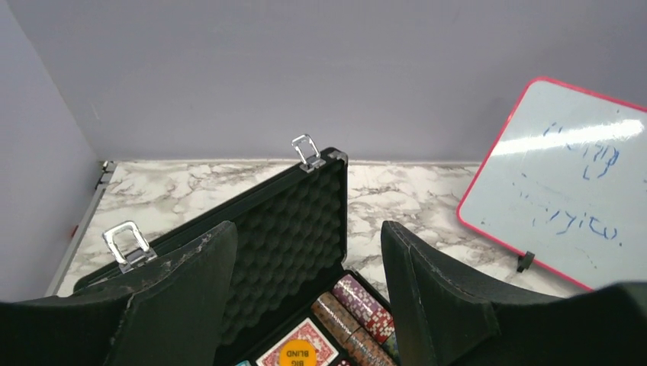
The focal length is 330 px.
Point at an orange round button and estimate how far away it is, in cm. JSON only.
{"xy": [293, 350], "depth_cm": 43.2}
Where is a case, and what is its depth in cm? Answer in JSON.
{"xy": [288, 213], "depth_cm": 39.5}
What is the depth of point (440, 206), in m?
0.679
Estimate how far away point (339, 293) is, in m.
0.486
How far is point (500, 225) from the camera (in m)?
0.604
